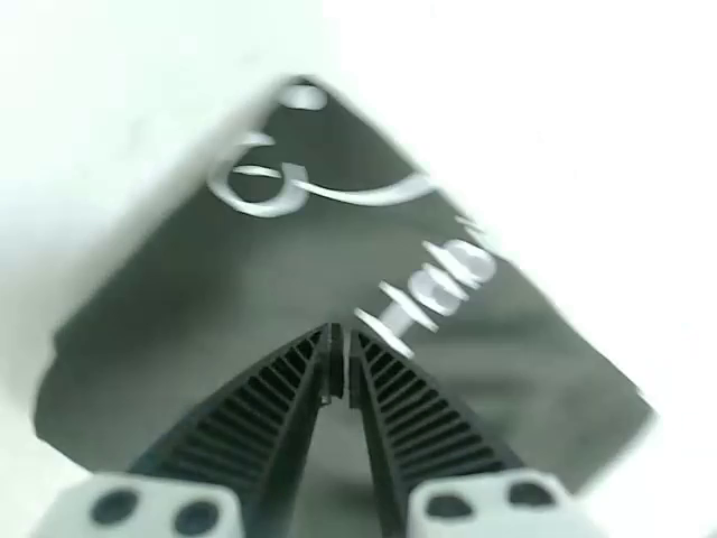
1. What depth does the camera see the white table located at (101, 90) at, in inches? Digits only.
6.9
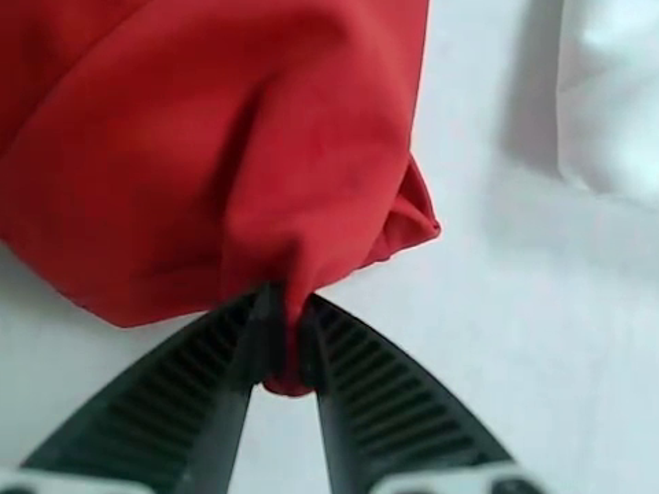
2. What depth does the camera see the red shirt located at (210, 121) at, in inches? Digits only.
5.2
